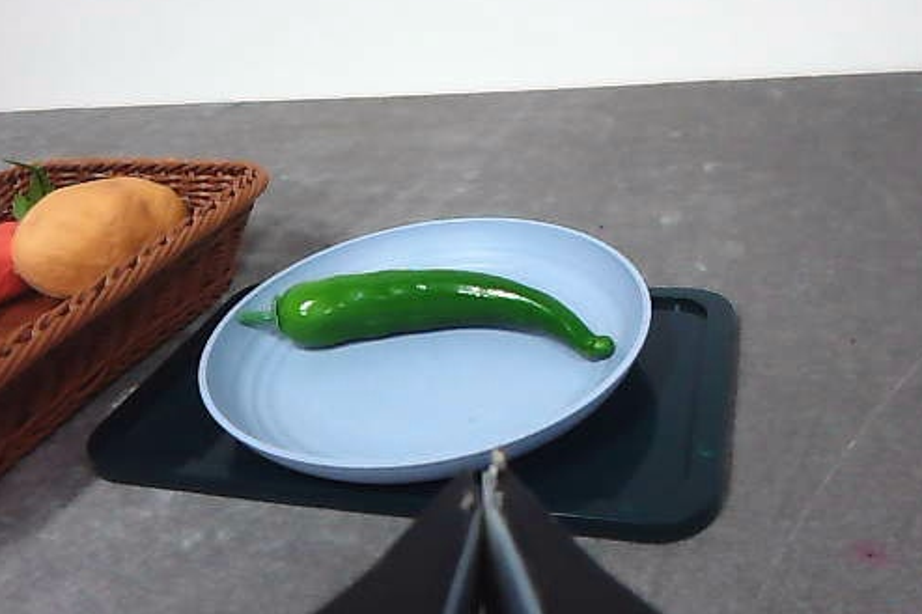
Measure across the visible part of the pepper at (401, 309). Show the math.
Actual size ~ 14.1 cm
Edge pixels: (275, 304), (577, 316)
Size in pixels = sqrt((577 - 275)**2 + (316 - 304)**2) = 302 px
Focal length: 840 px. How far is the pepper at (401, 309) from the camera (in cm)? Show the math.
Depth = focal length * actual size / size in pixels = 840 * 14.1 / 302 = 39.2 cm
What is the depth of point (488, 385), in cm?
36.6
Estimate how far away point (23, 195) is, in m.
0.496
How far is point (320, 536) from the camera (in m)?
0.307
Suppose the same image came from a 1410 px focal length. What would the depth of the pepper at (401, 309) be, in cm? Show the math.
Depth = focal length * actual size / size in pixels = 1410 * 14.1 / 302 = 65.8 cm
